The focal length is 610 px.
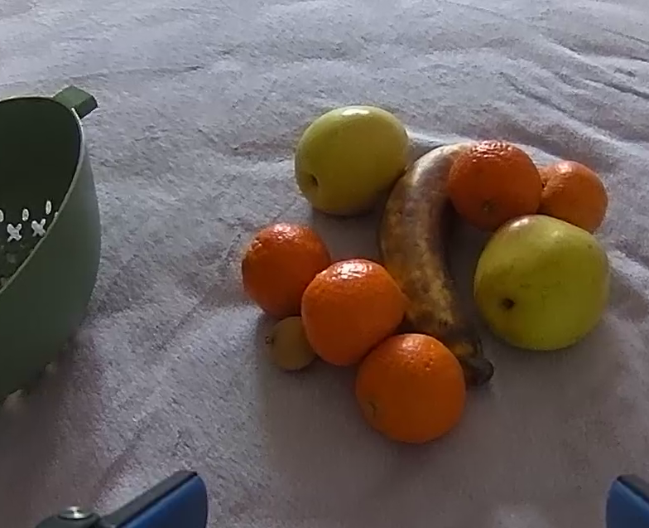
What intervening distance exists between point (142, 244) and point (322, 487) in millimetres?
186

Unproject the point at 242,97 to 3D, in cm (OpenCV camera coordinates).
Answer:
(-6.2, -12.2, 44.4)

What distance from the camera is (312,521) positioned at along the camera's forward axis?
0.246 meters

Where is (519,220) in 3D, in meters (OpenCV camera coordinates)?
(0.088, -0.021, 0.275)

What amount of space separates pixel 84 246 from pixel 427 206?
17.2 centimetres

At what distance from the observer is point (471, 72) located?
17.14 inches

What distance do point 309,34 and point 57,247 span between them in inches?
12.38

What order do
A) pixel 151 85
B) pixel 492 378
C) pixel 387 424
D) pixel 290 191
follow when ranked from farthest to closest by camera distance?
pixel 151 85 → pixel 290 191 → pixel 492 378 → pixel 387 424

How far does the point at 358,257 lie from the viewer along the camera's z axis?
33.5 cm

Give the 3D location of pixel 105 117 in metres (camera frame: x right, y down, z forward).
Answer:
(-0.172, -0.116, 0.455)

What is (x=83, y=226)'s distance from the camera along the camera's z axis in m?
0.286

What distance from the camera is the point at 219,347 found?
12.13 inches

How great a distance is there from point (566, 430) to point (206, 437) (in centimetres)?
16.5

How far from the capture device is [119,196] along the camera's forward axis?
0.392m

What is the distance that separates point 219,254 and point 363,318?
4.67 inches

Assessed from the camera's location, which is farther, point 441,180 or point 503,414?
point 441,180

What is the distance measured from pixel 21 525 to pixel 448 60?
0.414 meters

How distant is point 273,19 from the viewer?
52.4 cm

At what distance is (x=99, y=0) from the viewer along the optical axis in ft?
2.059

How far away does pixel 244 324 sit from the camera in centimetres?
31.7

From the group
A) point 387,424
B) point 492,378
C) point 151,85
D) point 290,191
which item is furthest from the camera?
point 151,85

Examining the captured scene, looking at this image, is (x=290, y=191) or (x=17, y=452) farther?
(x=290, y=191)

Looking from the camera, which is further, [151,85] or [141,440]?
[151,85]
